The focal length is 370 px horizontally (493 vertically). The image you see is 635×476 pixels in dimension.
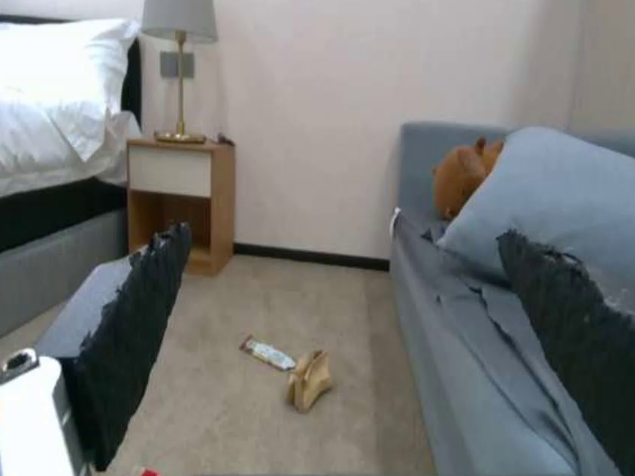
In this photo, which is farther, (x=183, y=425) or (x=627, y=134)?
(x=627, y=134)

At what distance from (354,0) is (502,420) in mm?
1635

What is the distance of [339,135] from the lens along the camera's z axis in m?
1.844

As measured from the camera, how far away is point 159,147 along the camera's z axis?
156.3cm

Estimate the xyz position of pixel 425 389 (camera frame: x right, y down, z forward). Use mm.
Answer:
(255, 270, 876)

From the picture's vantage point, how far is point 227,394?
3.184 ft

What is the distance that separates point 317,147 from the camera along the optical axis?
1.861 metres

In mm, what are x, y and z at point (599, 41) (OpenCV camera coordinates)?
(1179, -618, 1555)

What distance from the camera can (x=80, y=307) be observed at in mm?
80

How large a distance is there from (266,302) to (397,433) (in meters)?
0.725

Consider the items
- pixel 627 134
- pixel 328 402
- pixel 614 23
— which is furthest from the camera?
pixel 614 23

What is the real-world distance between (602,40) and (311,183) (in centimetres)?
132.3

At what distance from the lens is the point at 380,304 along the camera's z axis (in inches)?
62.06

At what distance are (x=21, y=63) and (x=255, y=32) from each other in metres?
1.036

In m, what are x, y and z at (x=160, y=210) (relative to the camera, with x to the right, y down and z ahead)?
(-0.797, -0.105, 1.856)

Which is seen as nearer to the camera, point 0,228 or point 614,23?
point 0,228

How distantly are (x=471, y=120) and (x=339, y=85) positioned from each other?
25.40 inches

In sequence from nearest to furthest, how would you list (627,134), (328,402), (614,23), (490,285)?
(490,285) < (328,402) < (627,134) < (614,23)

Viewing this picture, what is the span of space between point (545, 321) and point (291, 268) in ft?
5.755

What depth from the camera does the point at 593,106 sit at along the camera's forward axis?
5.163ft

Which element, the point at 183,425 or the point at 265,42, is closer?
the point at 183,425

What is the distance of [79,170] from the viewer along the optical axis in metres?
1.325

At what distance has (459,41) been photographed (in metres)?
1.728
